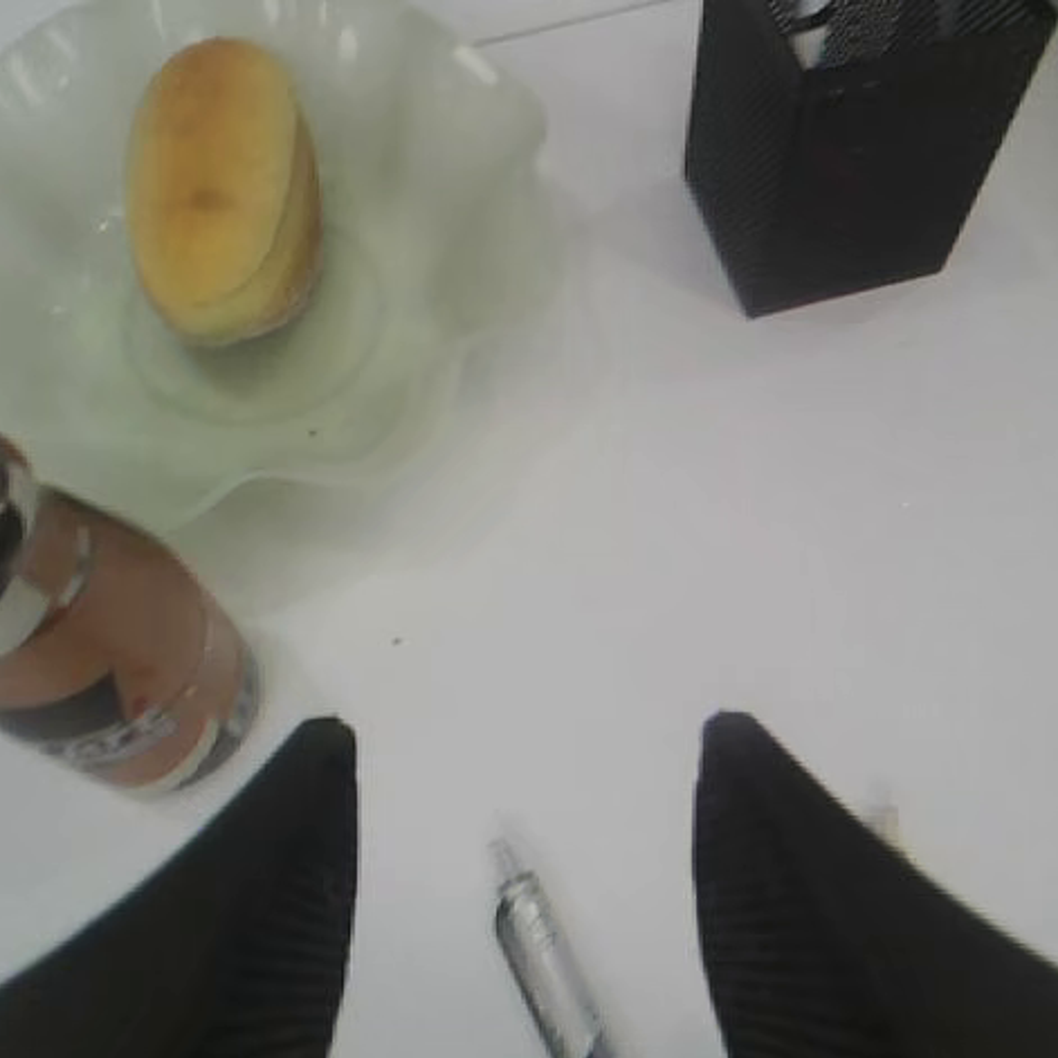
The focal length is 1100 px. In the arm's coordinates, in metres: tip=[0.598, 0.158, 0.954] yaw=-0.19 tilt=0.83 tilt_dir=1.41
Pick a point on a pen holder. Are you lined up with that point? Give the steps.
Pen holder: at (834, 167)
Going straight down, the gripper lands at: (538, 944)
Error right in the image: about 0.085 m
Error up in the image: about 0.203 m
Image right, in the arm's axes = (cos(yaw), sin(yaw)) = (cos(-0.19), sin(-0.19)) = (0.982, -0.189)
Image up, in the arm's axes = (-sin(yaw), cos(yaw)) = (0.189, 0.982)
Move = error right * image right + error up * image up = 0.085 * (0.982, -0.189) + 0.203 * (0.189, 0.982) = (0.122, 0.183) m
Target = tip + move = (0.598, 0.158) + (0.122, 0.183) = (0.720, 0.341) m
Length of the move = sqrt(0.122^2 + 0.183^2) = 0.220 m
Lined up (within 0.02 m)? 0.220 >= 0.02, so no
